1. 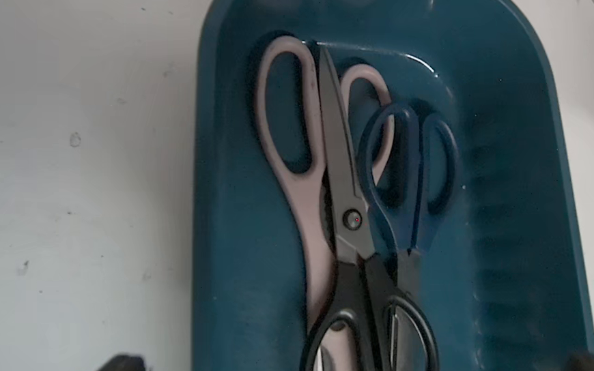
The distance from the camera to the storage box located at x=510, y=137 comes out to 8.8 inches.
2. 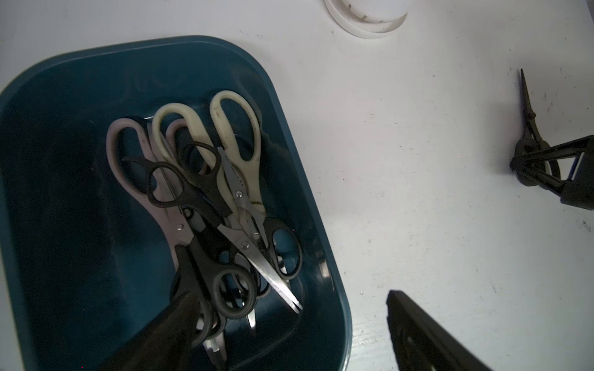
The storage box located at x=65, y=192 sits 5.6 inches from the camera.
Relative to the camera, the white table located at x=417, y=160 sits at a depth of 9.9 inches.
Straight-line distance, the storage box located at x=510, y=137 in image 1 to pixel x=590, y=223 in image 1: 4.6 inches.
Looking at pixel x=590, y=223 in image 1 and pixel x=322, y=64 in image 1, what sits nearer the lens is pixel x=322, y=64 in image 1.
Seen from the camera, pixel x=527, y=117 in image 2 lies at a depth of 11.9 inches.
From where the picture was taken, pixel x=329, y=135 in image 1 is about 8.7 inches away.
